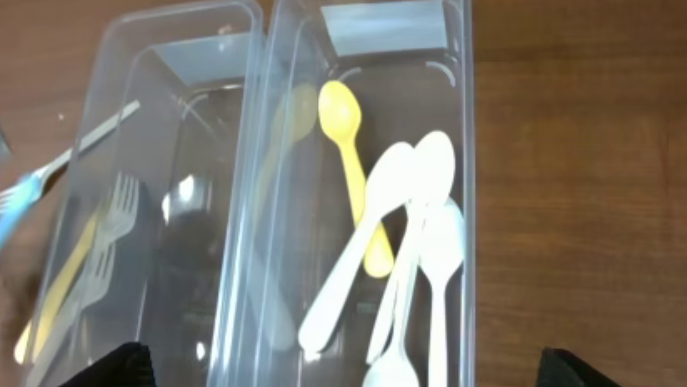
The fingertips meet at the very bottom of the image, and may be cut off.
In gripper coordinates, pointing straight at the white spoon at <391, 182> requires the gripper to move down.
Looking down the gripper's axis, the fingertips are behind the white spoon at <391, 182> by 27.5 centimeters.
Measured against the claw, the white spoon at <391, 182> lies right.
